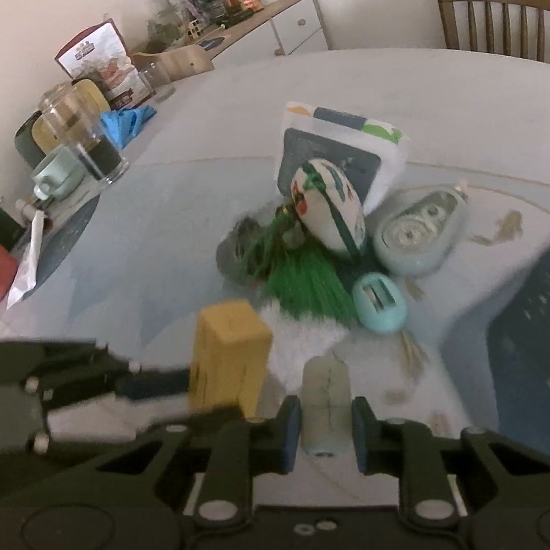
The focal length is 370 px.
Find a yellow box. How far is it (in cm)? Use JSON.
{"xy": [232, 341], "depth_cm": 17.1}
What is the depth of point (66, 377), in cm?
15.4
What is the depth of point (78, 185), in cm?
50.3
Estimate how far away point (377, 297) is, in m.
0.220
